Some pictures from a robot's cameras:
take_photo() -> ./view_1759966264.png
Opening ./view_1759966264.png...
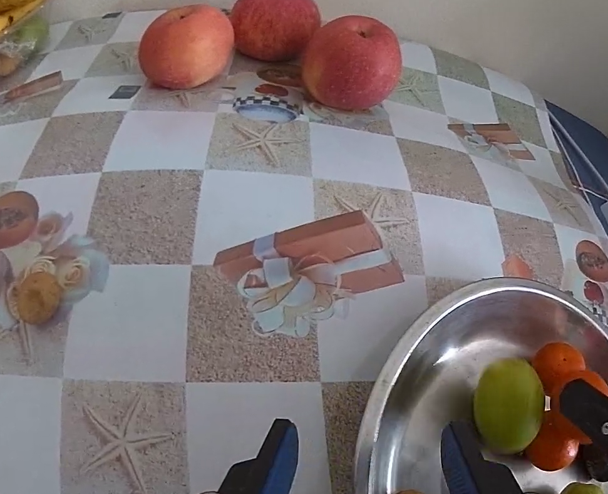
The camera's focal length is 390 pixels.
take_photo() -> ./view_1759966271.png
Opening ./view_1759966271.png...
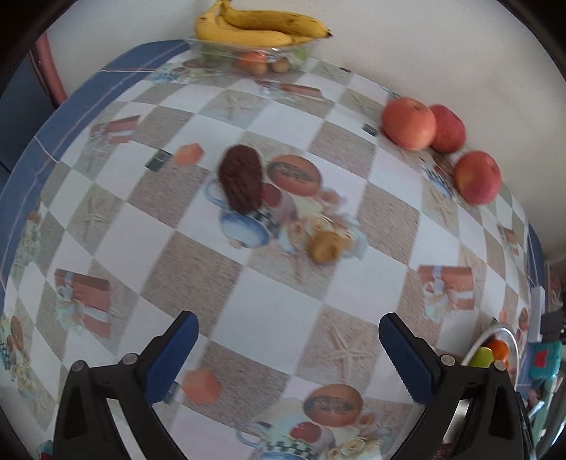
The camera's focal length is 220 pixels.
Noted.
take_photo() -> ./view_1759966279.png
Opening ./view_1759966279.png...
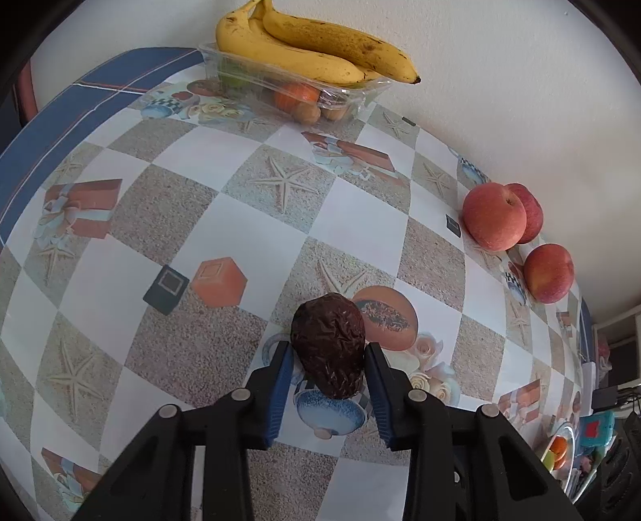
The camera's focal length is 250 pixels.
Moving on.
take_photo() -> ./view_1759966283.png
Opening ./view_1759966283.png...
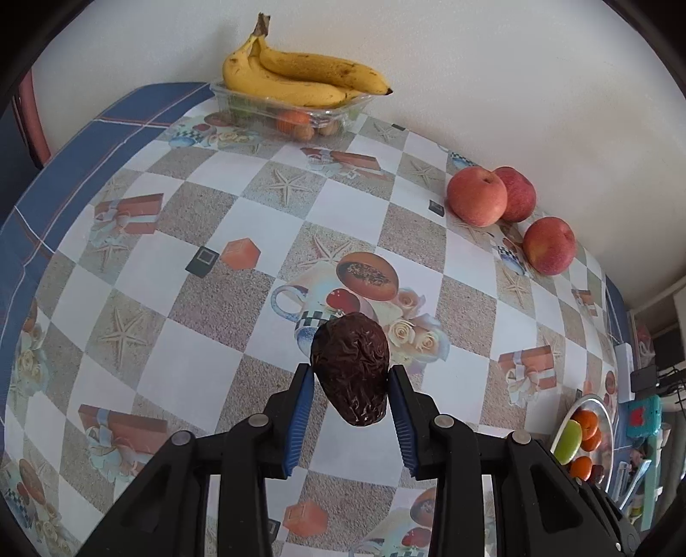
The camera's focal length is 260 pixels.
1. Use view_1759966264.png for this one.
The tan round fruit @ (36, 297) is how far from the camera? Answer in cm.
15.5
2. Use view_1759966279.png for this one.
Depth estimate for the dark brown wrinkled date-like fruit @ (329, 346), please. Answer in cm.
10.7
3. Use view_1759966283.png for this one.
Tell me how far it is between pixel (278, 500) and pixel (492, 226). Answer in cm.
36.8
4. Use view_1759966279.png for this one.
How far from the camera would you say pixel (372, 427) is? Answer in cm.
12.2
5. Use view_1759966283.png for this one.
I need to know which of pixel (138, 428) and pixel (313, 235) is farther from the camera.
pixel (313, 235)
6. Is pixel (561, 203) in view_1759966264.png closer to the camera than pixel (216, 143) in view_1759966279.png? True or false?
False
